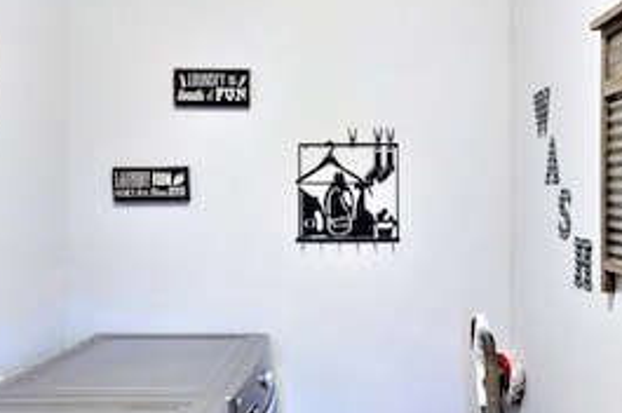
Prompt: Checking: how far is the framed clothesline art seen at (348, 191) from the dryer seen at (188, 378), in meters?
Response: 1.60 metres.

